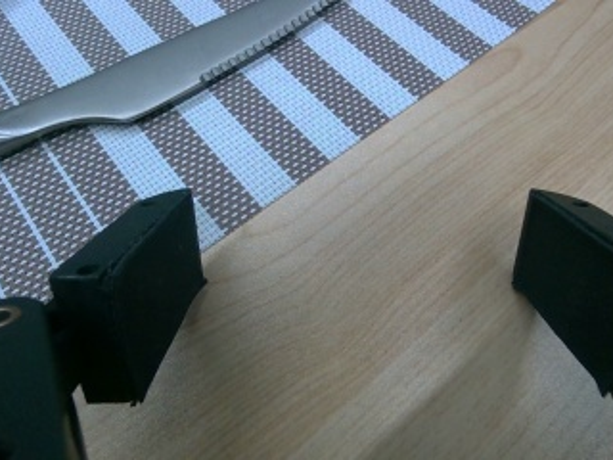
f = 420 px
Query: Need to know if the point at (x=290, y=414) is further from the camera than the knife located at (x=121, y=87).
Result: No.
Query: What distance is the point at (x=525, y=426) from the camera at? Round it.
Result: Around 3 in.
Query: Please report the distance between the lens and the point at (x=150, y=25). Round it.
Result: Around 5 in.
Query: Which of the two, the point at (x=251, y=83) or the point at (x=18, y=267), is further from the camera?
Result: The point at (x=251, y=83).
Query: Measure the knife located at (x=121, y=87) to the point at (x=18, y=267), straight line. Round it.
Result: Around 2 in.
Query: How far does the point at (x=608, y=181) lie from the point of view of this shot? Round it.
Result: Around 4 in.
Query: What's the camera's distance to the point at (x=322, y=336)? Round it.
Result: Around 4 in.
